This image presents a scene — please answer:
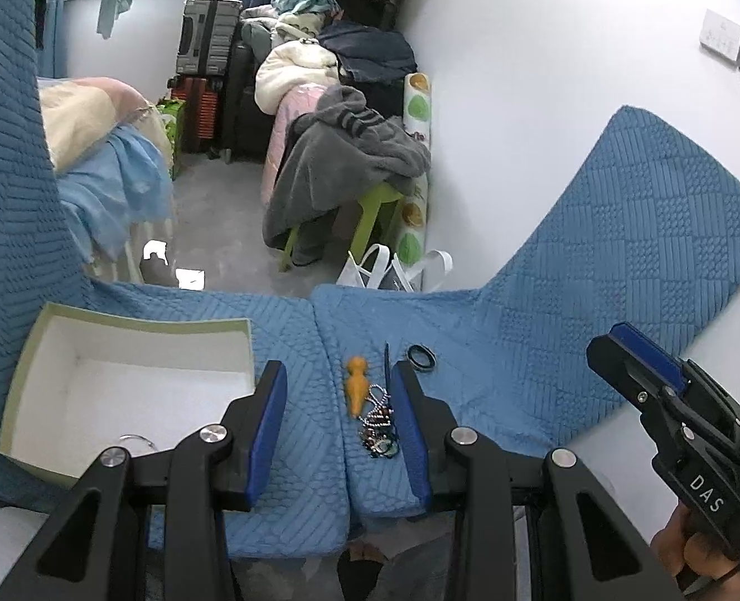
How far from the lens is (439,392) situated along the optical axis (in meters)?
0.490

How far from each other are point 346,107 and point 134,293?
2.281ft

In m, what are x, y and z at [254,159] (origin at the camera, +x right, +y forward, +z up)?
(-0.593, 1.598, 0.730)

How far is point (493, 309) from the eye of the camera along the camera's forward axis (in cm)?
62.9

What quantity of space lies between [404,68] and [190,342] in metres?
1.218

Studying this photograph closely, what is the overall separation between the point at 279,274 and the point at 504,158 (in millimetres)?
790

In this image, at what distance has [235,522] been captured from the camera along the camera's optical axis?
0.276 m

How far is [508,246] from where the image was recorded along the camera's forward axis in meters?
0.759

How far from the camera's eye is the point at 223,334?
0.327m

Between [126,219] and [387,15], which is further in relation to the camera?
[387,15]

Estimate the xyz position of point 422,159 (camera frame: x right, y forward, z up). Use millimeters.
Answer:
(141, 825, 361)

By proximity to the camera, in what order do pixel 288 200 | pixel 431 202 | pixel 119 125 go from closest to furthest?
pixel 119 125, pixel 288 200, pixel 431 202

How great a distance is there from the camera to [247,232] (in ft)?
4.000

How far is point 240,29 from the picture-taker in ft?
3.658

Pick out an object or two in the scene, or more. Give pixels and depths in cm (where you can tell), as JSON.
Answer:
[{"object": "black ring", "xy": [421, 356]}, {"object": "open white box", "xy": [62, 360], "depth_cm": 27.4}, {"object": "dark stick", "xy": [387, 360]}, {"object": "orange clip", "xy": [357, 386], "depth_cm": 41.9}, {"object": "thin metal ring", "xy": [136, 440]}]

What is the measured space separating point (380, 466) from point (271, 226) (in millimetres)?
863

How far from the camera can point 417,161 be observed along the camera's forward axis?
812 mm
